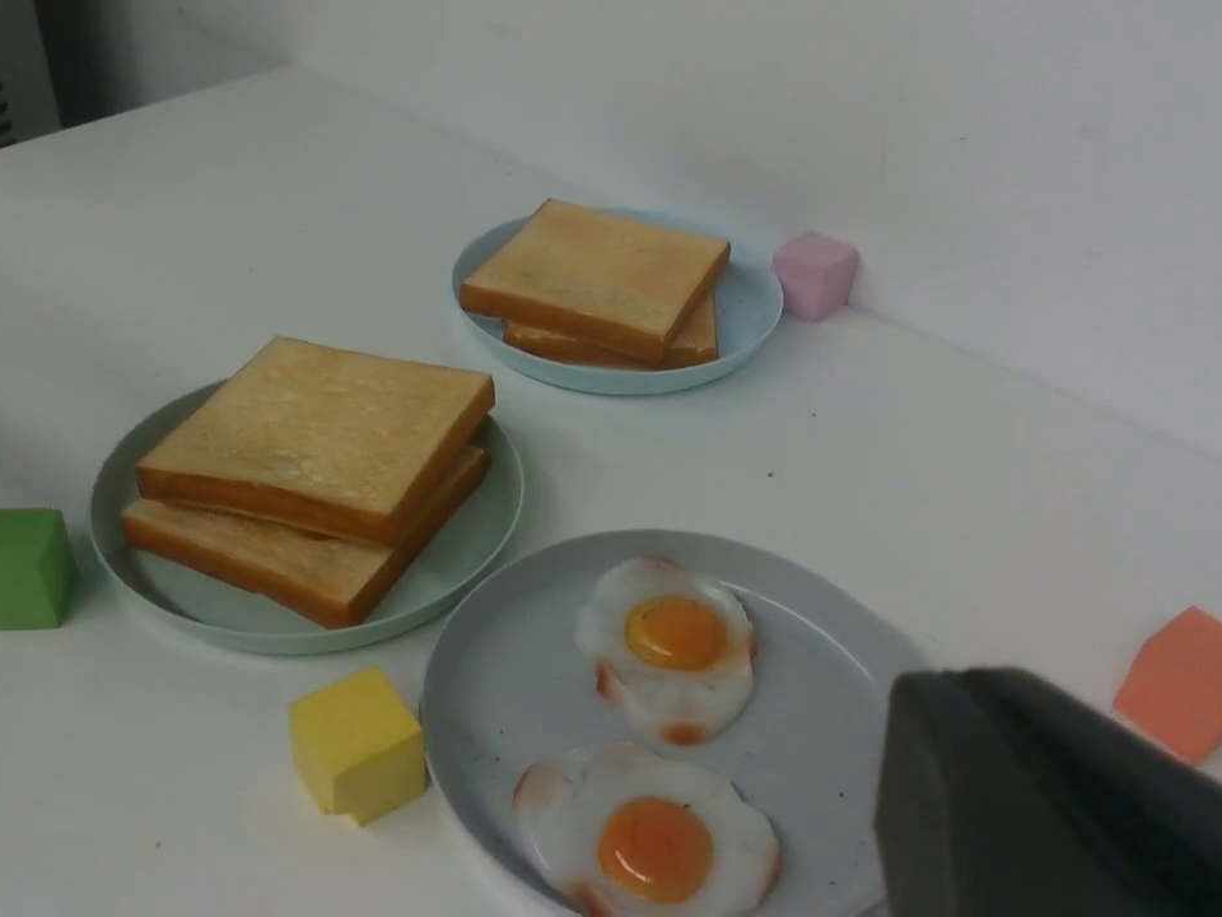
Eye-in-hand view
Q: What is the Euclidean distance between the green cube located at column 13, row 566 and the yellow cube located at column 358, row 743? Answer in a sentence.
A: The distance separating the green cube located at column 13, row 566 and the yellow cube located at column 358, row 743 is roughly 6.4 inches.
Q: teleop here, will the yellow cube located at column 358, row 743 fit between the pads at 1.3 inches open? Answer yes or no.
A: no
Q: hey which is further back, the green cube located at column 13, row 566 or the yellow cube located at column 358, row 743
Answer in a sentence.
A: Of the pair the green cube located at column 13, row 566 and the yellow cube located at column 358, row 743, the one farther out is the green cube.
